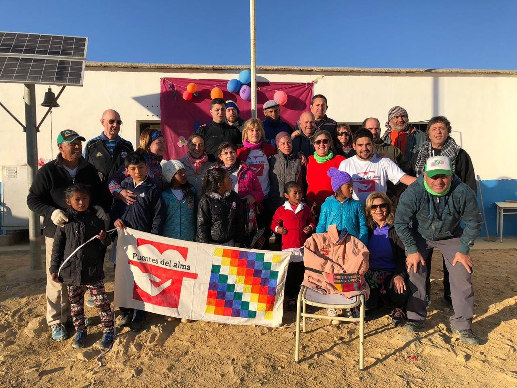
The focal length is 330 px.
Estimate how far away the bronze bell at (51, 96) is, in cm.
494.1
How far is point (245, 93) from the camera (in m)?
7.168
